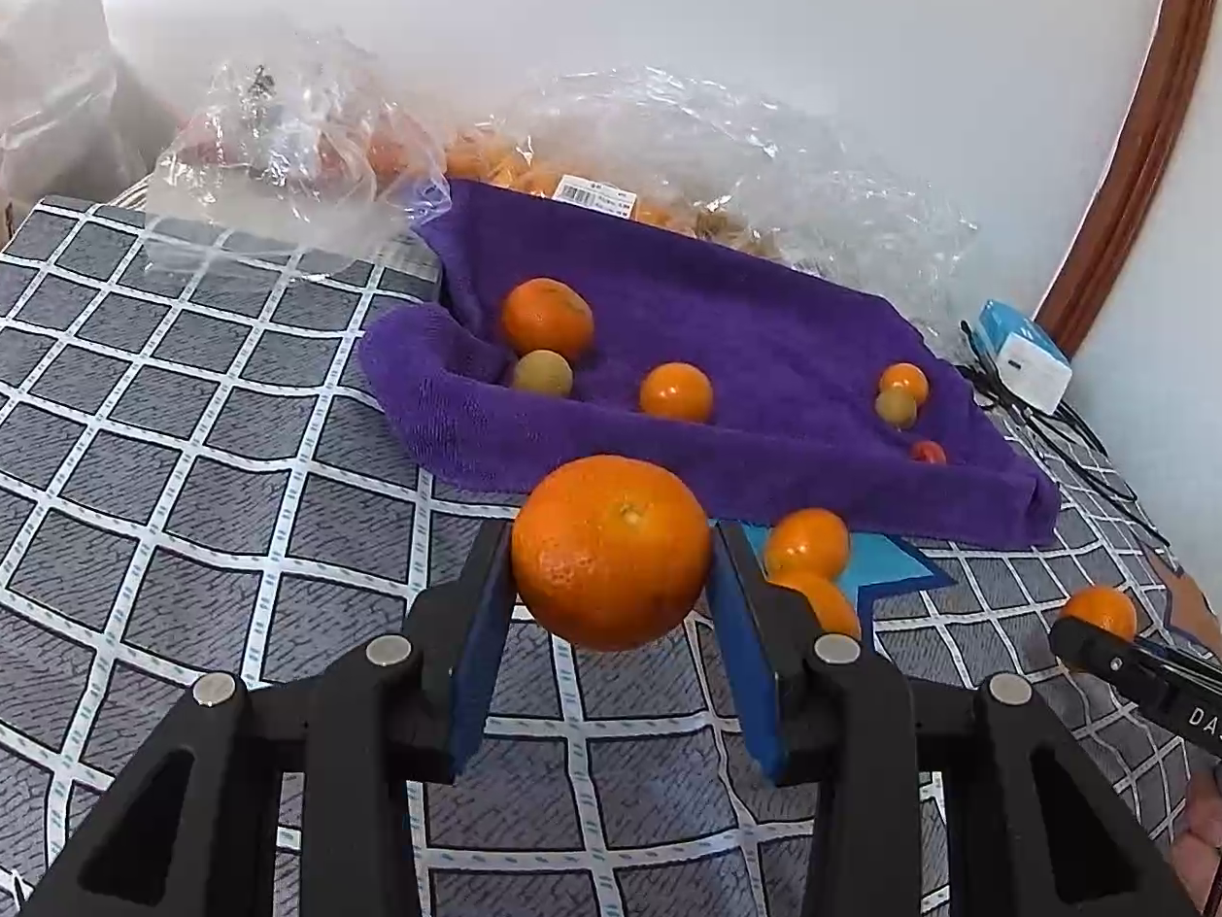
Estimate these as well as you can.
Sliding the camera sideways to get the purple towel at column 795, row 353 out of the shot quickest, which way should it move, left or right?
Left

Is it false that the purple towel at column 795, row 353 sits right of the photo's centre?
No

